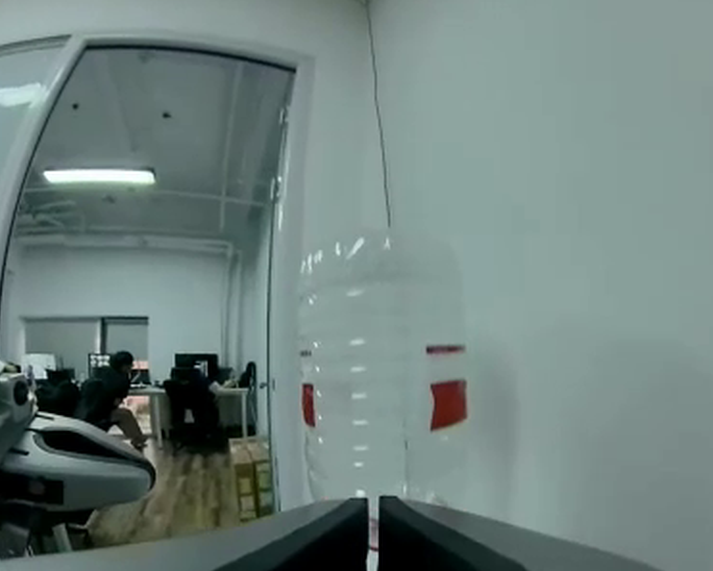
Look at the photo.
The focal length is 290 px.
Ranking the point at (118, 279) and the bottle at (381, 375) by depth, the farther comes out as the point at (118, 279).
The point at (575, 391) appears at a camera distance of 0.34m.
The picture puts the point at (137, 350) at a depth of 3.68m.
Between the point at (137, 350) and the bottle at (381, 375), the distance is 4.72m.
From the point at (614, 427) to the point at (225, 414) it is 4.30m.
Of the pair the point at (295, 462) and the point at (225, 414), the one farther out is the point at (225, 414).
